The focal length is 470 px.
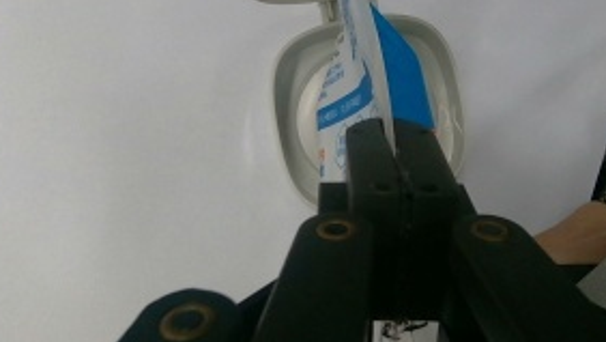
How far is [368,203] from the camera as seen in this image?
8.9cm

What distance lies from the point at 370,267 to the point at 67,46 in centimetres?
28.1

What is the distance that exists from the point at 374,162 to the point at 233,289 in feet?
0.69

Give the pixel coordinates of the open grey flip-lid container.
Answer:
(291, 93)

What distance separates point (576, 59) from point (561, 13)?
30mm

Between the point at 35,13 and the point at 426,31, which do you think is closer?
the point at 426,31

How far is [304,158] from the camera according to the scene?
0.630 ft

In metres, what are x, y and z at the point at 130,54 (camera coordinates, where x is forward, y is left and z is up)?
(0.289, 0.102, 0.069)

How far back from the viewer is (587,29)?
0.890ft

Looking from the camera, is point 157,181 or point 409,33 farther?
point 157,181

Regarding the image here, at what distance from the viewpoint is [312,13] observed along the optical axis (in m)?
0.28

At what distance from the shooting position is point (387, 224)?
0.09 m

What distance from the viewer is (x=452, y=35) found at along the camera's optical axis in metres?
0.28

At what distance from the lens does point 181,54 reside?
0.29m

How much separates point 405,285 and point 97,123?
0.826 ft

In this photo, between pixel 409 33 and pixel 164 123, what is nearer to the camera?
pixel 409 33

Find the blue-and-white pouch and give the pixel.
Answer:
(362, 74)

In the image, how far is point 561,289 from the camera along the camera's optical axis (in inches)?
2.46

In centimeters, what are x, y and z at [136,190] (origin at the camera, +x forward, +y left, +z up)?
(29.3, 9.9, -1.2)
